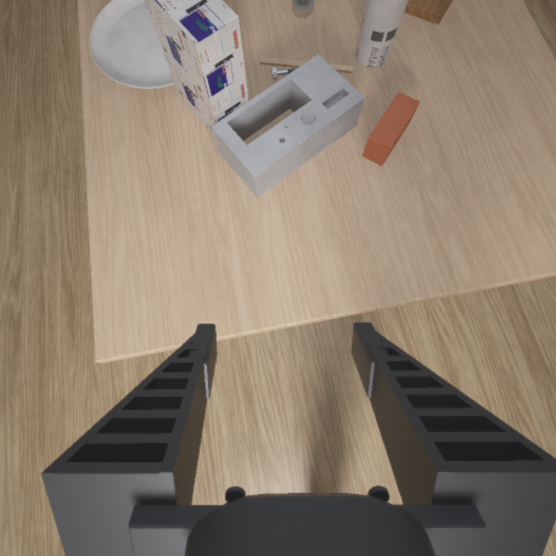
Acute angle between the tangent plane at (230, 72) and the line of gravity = 0 degrees
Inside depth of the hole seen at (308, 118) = 0.6 centimeters
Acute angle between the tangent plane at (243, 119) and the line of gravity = 1 degree
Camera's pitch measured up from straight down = 14 degrees
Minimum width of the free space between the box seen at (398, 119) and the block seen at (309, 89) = 3.2 centimeters
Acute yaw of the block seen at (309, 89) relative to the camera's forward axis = 54 degrees
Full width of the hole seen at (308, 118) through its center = 2.0 centimeters
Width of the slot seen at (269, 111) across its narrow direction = 4.6 centimeters
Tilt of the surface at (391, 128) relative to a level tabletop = 0 degrees
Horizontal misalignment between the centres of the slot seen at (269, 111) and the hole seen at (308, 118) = 5.4 centimeters
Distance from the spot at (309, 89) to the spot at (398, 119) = 12.7 centimeters
